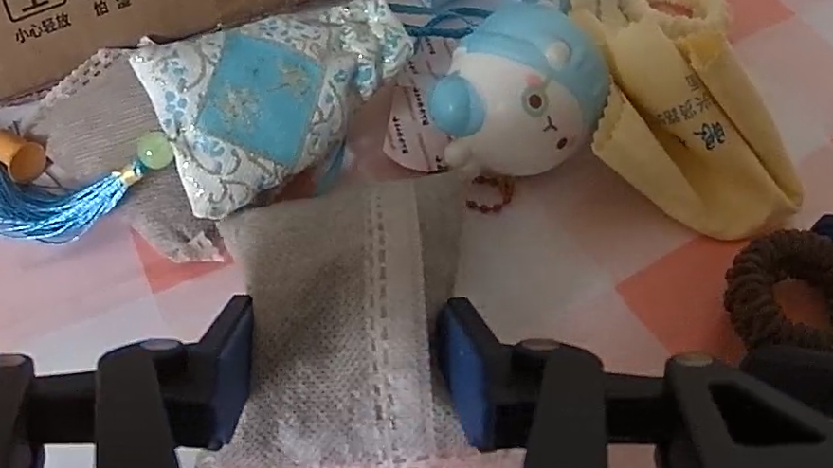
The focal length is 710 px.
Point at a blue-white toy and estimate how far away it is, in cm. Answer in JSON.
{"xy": [520, 97], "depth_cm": 17.9}
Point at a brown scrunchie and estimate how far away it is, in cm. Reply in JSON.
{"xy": [784, 255], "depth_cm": 15.9}
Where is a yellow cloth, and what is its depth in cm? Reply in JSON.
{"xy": [689, 131], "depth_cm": 19.0}
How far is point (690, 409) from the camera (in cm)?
7.6
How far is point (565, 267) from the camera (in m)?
0.184
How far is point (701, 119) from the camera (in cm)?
18.6
